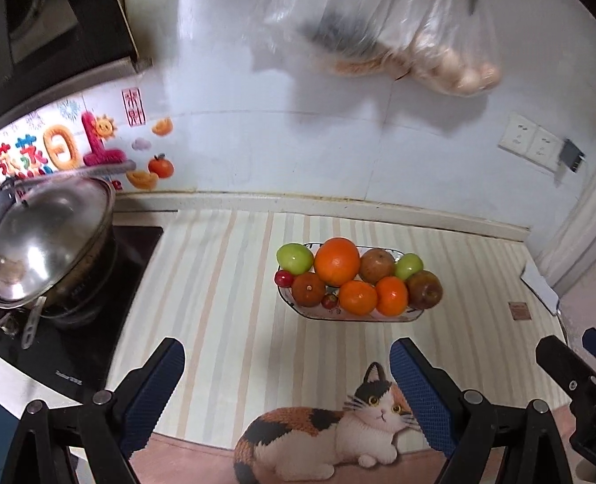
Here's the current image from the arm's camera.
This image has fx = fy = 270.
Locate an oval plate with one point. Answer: (415, 315)
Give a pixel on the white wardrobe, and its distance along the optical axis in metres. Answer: Not in this picture
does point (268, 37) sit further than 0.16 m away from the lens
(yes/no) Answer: Yes
